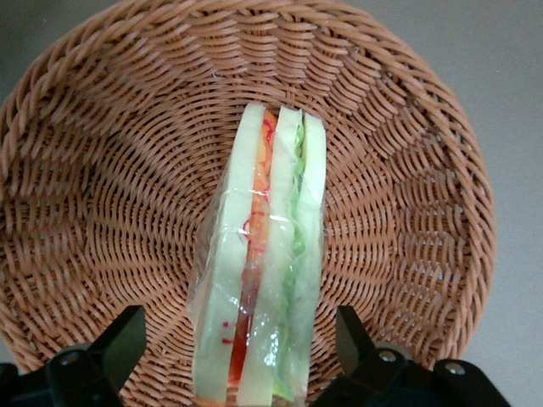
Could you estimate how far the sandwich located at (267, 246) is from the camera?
5.5 in
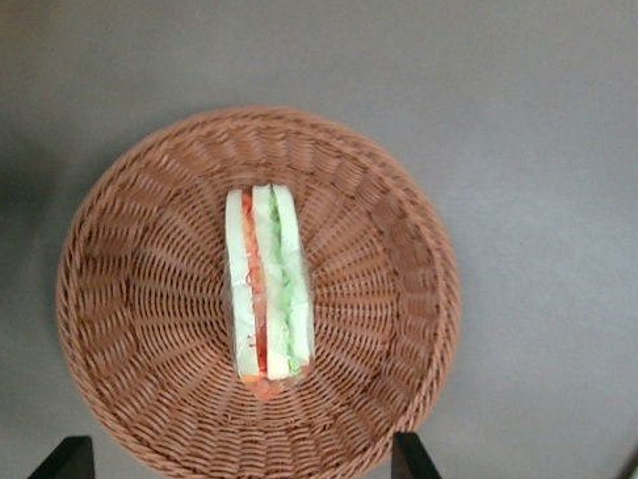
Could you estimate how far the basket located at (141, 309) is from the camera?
16.0 in
